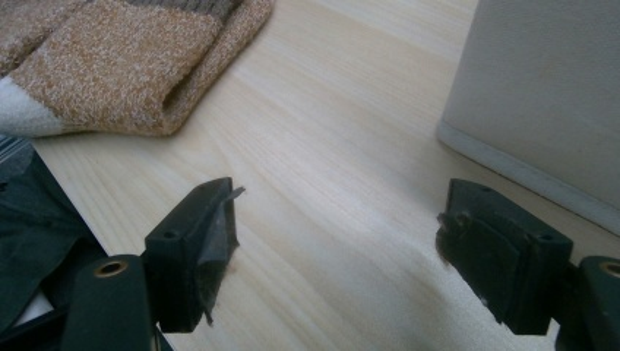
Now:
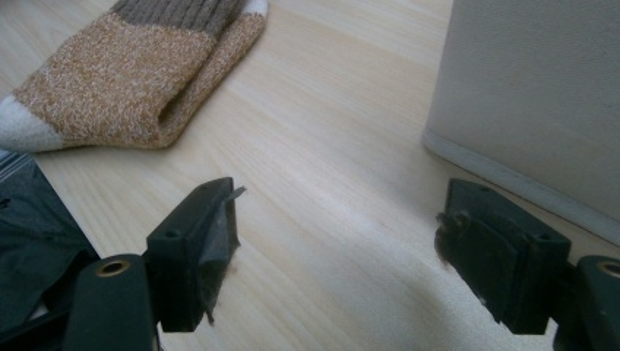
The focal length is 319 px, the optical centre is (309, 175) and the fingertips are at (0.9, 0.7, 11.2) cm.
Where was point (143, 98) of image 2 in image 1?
[147, 83]
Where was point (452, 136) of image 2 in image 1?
[469, 130]
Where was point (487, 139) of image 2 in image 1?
[508, 134]
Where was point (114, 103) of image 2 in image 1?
[117, 87]
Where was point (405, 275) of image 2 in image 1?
[418, 272]
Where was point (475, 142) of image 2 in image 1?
[494, 137]
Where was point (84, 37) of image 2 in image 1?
[83, 17]
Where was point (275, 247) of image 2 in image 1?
[284, 241]
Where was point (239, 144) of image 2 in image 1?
[245, 132]
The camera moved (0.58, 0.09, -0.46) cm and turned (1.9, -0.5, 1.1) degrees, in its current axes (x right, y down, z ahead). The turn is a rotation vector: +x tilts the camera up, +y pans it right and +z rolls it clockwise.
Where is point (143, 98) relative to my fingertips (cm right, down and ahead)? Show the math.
In image 1: (147, 83)
Lens distortion: small
With the camera's turn undone = (147, 83) rotated by (-1.9, 0.5, -1.1) degrees = (150, 98)
Disparity in x = 150 - 143 = 7 px, too small to triangulate
Estimated depth ≈ 16.7 cm
Right of the camera = (x - centre x) · depth / focal length = (143 - 309) · 16.7 / 319 = -8.7 cm
Down from the camera = (y - centre y) · depth / focal length = (98 - 175) · 16.7 / 319 = -4.0 cm
From the fingertips = (right, down, depth) - fingertips = (-8.7, -4.0, 16.7) - (0.9, 0.7, 11.2) = (-9.6, -4.7, 5.5) cm
Between the fingers? no
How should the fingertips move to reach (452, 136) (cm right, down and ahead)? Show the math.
In image 1: (469, 130)
Lens distortion: small
With the camera's turn undone = (469, 130) rotated by (-1.9, 0.5, -1.1) degrees = (471, 137)
Disparity in x = 471 - 452 = 19 px
Pixels from centre = 471 - 309 = 162 px
Depth = (focal length · move right - pixels from centre · move ahead) / disparity = (319 · 0.58 - 162 · (-0.46)) / 19 = (185.02 - (-74.52)) / 19 = 259.54 / 19 = 13.7 cm
Right of the camera = (x - centre x) · depth / focal length = (452 - 309) · 13.7 / 319 = 6.1 cm
Down from the camera = (y - centre y) · depth / focal length = (136 - 175) · 13.7 / 319 = -1.7 cm
From the fingertips = (right, down, depth) - fingertips = (6.1, -1.7, 13.7) - (0.9, 0.7, 11.2) = (5.2, -2.4, 2.5) cm
Between the fingers? no
